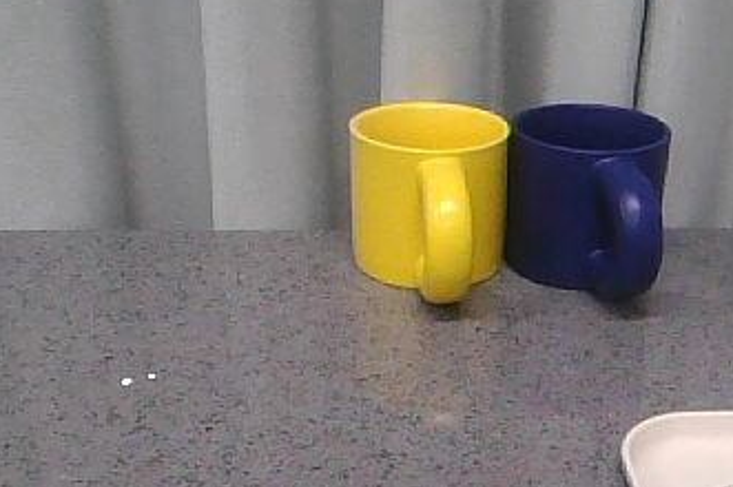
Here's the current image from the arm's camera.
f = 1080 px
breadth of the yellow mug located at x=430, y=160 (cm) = 8.3
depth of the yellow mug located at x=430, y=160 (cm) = 55.9
